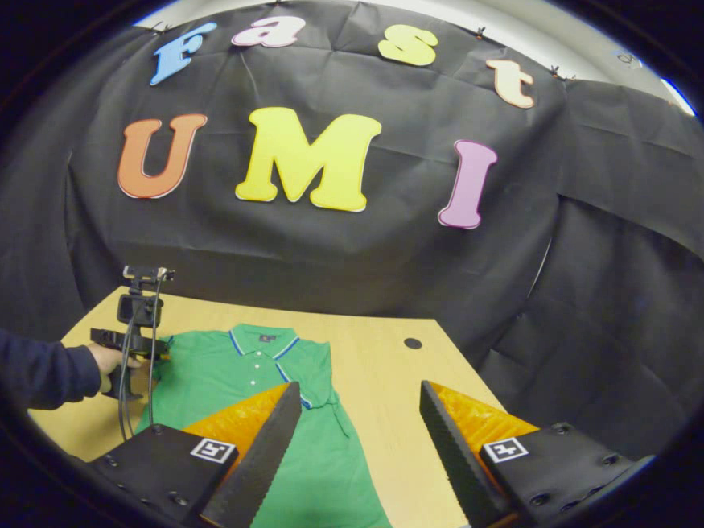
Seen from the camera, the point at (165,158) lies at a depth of 545 mm.
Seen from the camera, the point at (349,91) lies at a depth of 581 mm.
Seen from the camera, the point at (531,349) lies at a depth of 762 mm.
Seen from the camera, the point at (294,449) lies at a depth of 307 mm.
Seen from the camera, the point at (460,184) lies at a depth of 688 mm.
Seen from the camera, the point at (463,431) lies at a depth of 81 mm.
